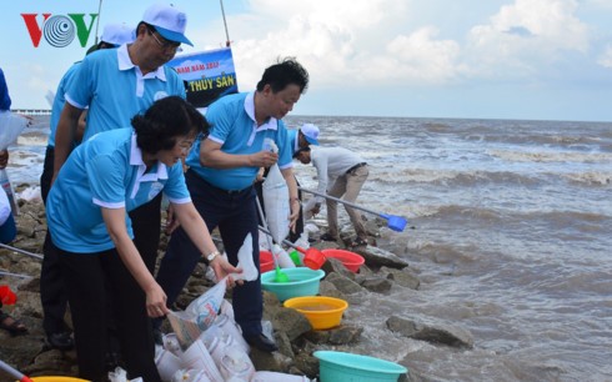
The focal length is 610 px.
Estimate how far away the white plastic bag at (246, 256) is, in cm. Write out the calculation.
Endpoints: (251, 233), (245, 280)
Physical size ≈ 26.9 cm
Apparent size = √((251 − 245)² + (280 − 233)²) = 47 px
Distance = focal length × physical size / apparent size = 610 × 26.9 / 47 = 349.1 cm
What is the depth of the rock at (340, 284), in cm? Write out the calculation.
Endpoints: (328, 274), (357, 292)
Physical size ≈ 32.5 cm
Apparent size = √((357 − 328)² + (292 − 274)²) = 34 px
Distance = focal length × physical size / apparent size = 610 × 32.5 / 34 = 583.1 cm
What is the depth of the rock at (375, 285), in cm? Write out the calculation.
Endpoints: (359, 282), (391, 288)
Physical size ≈ 32.9 cm
Apparent size = √((391 − 359)² + (288 − 282)²) = 33 px
Distance = focal length × physical size / apparent size = 610 × 32.9 / 33 = 608.2 cm
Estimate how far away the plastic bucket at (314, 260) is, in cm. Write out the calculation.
Endpoints: (303, 258), (326, 258)
Physical size ≈ 20.5 cm
Apparent size = 326 − 303 = 23 px
Distance = focal length × physical size / apparent size = 610 × 20.5 / 23 = 543.7 cm
